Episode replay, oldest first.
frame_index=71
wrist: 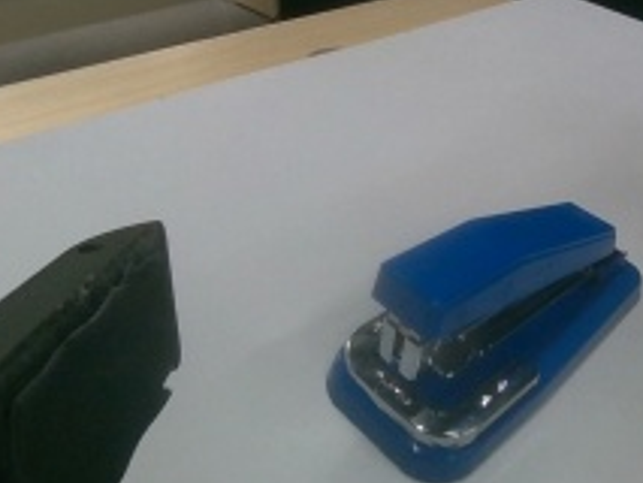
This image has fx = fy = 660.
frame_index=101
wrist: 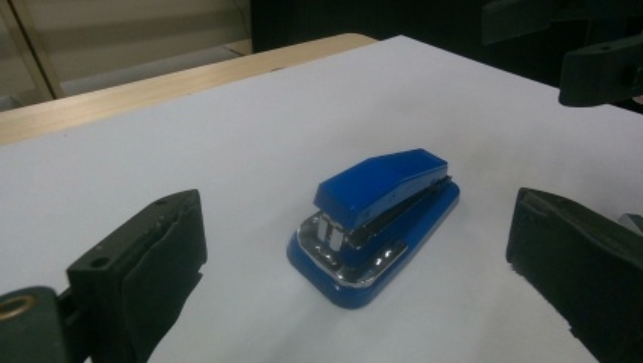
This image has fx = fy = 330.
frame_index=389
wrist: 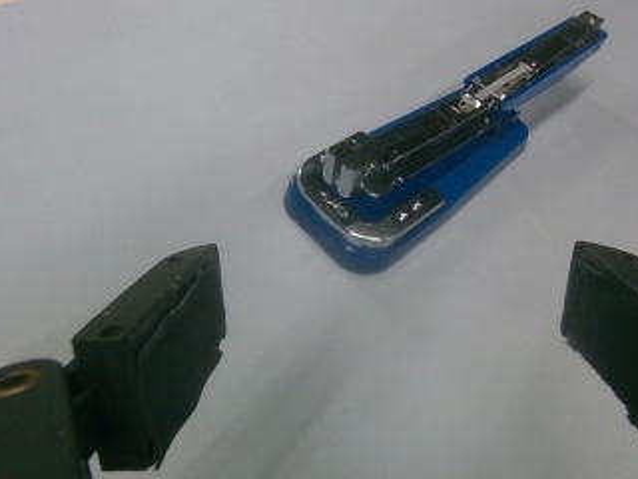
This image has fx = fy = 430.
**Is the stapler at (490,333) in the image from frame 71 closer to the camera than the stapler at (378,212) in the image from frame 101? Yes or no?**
no

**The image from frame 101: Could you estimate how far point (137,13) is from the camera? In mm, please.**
about 1272mm

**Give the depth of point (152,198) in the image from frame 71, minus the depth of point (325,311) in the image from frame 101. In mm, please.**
132mm

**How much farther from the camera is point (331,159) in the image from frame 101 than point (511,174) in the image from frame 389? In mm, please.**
54mm

